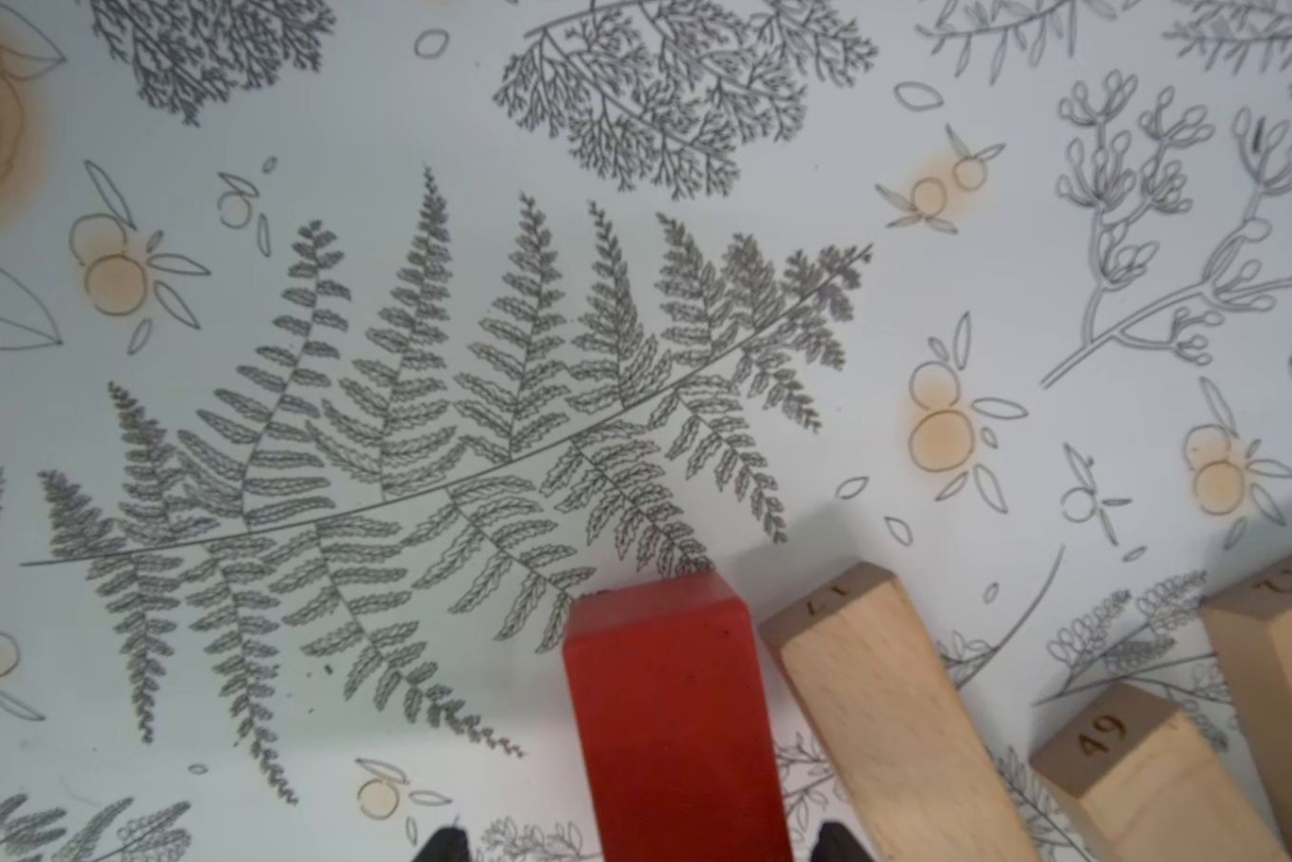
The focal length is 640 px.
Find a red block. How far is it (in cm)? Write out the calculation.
Position in the image: (662, 661)
Endpoints: (596, 816), (779, 781)
Size in pixels = sqrt((779 - 596)**2 + (816 - 781)**2) = 186 px
Real size ~ 2.8 cm
Depth = focal length * real size / size in pixels = 640 * 2.8 / 186 = 9.6 cm
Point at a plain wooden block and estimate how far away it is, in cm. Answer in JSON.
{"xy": [1140, 784], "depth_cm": 11.5}
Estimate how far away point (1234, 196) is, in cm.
12.5
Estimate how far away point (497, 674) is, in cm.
12.1
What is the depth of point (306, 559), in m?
0.12
